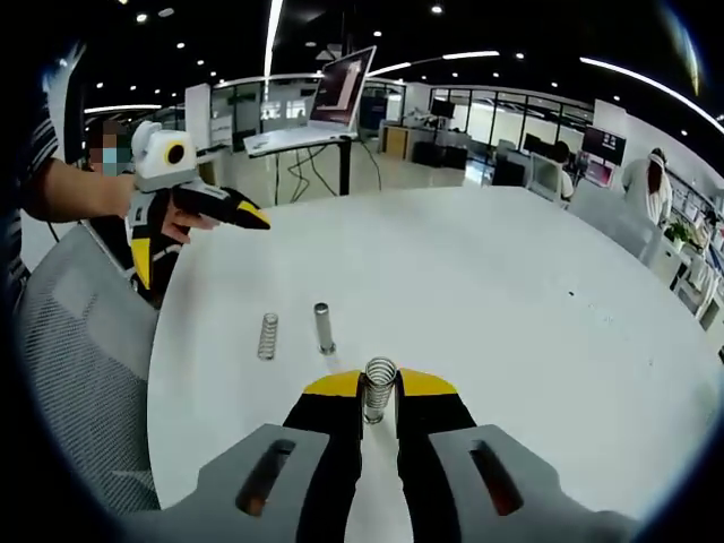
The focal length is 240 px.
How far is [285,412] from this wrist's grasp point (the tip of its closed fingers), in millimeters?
100

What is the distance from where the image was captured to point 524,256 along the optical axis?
388mm

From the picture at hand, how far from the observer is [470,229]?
0.46 metres

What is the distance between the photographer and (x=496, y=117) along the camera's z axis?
13.406 feet

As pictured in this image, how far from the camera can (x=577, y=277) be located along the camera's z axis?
33.9 cm

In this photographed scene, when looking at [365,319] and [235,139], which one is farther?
[235,139]

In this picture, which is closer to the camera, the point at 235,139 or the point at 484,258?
the point at 484,258

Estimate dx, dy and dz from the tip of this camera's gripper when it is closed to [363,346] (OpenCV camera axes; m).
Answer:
(-0.012, 0.015, 0.099)

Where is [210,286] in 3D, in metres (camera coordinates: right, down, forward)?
(-0.223, 0.026, 0.278)

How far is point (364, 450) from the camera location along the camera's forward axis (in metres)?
0.14

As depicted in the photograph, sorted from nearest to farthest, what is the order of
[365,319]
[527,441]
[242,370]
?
[527,441], [242,370], [365,319]

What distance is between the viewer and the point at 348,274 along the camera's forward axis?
31.9 cm

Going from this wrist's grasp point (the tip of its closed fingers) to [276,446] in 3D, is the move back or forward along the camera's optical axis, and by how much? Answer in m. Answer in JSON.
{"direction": "back", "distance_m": 0.078}

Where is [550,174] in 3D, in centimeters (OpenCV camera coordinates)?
(174.6, -91.2, 173.2)

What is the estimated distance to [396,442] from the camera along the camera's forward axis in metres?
0.15

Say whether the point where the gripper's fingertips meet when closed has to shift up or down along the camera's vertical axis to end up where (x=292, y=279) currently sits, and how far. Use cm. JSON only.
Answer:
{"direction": "up", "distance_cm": 4.6}

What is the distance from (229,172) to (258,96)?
10.741 ft

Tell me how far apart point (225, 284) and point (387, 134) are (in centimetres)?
511.2

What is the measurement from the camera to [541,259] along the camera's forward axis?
15.05 inches

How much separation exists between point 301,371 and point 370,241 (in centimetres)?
25.0

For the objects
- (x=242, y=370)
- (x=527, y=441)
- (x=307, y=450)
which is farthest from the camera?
(x=242, y=370)

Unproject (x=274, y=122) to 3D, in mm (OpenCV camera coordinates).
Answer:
(-2047, -3055, 4071)

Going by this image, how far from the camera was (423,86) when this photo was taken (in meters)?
4.53

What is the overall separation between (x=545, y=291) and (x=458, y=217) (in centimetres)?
26.5

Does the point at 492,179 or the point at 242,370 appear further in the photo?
the point at 492,179

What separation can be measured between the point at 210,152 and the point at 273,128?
3.27 metres

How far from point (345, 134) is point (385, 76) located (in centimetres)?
568.8
